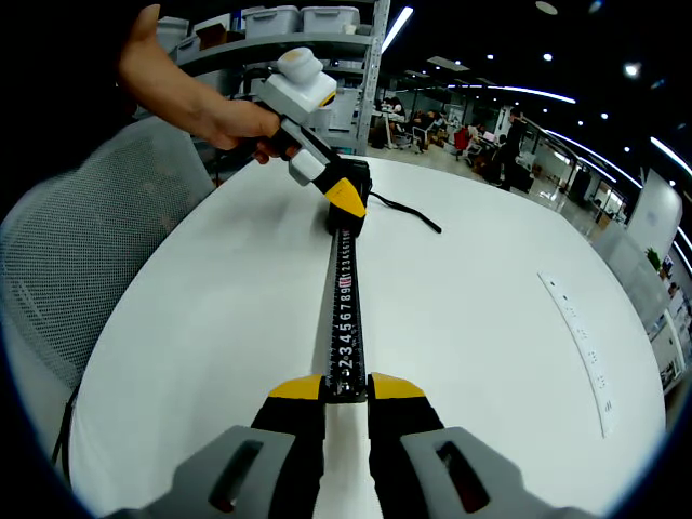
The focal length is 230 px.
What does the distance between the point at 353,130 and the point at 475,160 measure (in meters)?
4.209

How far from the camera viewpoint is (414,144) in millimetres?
4227

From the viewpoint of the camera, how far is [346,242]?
0.824 ft

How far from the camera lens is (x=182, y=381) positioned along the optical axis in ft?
0.430

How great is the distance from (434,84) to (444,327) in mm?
6707

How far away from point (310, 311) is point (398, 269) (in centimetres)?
11.5

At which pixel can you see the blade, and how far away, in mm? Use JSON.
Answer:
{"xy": [344, 314], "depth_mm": 162}

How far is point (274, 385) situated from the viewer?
0.148 metres

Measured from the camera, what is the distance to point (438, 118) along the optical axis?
14.530 feet

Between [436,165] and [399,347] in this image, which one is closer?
[399,347]

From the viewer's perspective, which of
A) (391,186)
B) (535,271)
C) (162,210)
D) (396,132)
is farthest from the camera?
(396,132)

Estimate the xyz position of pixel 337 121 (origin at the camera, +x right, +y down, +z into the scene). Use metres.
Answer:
(-0.061, -0.808, 1.085)

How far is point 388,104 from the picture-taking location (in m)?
3.877

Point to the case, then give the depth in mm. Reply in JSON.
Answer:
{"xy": [353, 224], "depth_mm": 276}

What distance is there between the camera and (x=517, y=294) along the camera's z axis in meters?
0.253

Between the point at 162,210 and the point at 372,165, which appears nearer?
the point at 162,210

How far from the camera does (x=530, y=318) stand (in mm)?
222

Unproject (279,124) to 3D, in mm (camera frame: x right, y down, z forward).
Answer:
(-76, -156, 207)

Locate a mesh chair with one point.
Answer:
(88, 239)

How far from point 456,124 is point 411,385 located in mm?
6407
